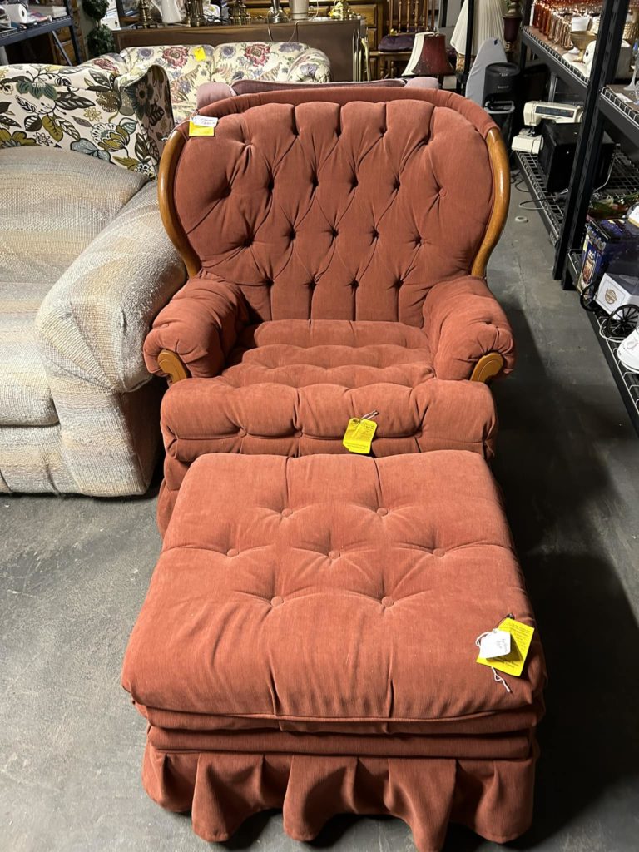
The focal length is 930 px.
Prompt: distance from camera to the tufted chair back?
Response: 213 centimeters

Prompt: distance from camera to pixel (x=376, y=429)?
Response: 184 centimeters

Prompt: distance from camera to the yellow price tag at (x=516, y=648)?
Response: 141 centimeters

